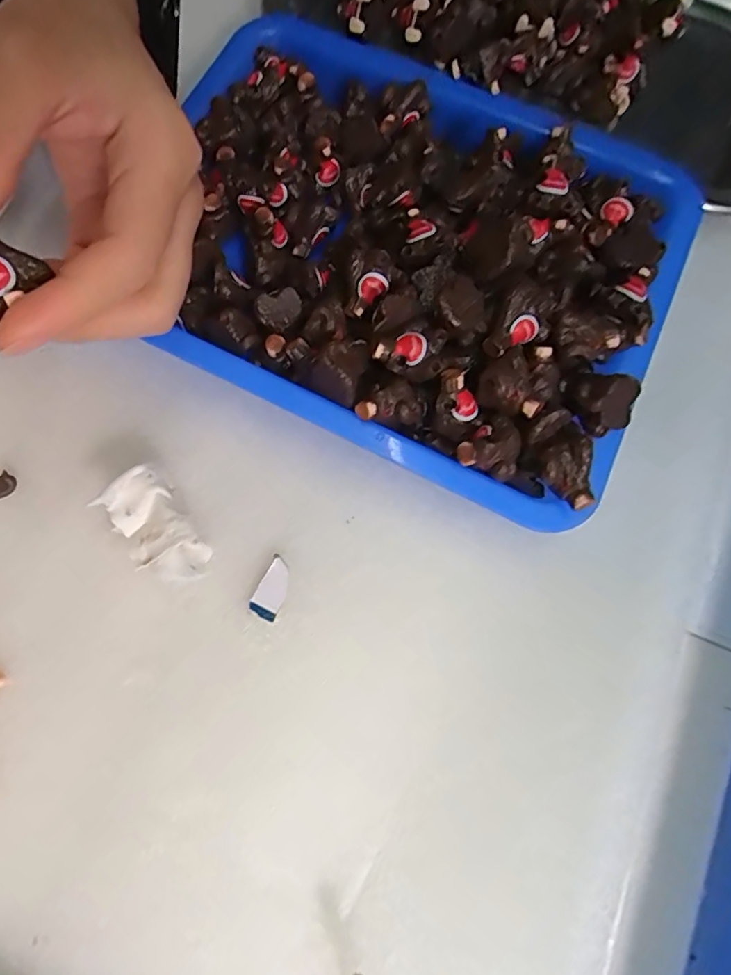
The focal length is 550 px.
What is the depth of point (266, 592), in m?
0.205
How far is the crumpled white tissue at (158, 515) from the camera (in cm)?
20.5
